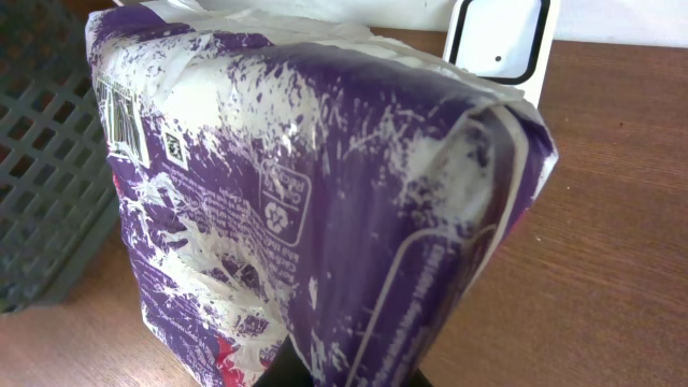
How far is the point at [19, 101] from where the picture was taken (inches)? Approximately 13.9 in.
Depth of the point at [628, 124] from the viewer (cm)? The camera is 31.4 cm from the point at [628, 124].
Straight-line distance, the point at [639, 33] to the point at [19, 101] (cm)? I get 61.7 cm.
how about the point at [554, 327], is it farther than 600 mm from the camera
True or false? False
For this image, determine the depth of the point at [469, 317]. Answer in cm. Depth: 29.8 cm.
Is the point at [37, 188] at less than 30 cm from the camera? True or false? False
